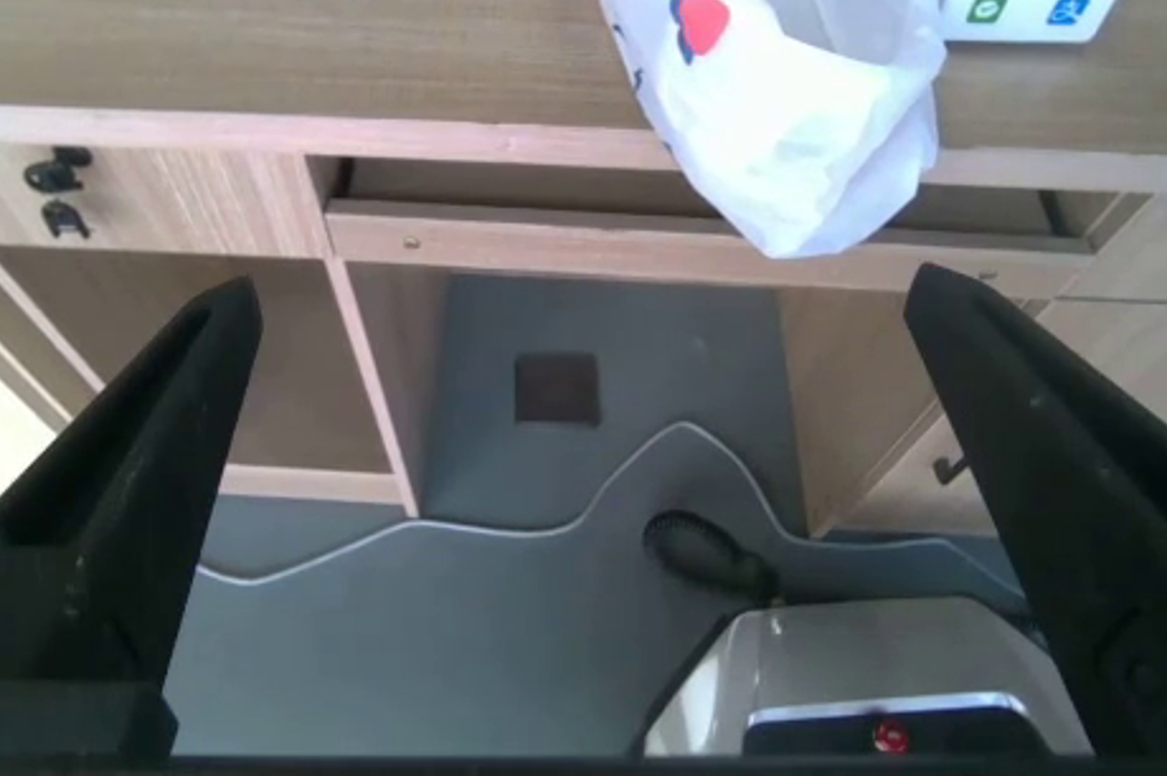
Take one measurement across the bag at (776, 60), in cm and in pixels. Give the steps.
Actual span ≈ 15.5 cm
Edges: (625, 60), (945, 60)
Apparent span = 945 − 625 = 320 px
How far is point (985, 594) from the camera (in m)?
1.012
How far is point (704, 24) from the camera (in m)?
0.342
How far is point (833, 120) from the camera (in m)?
0.344
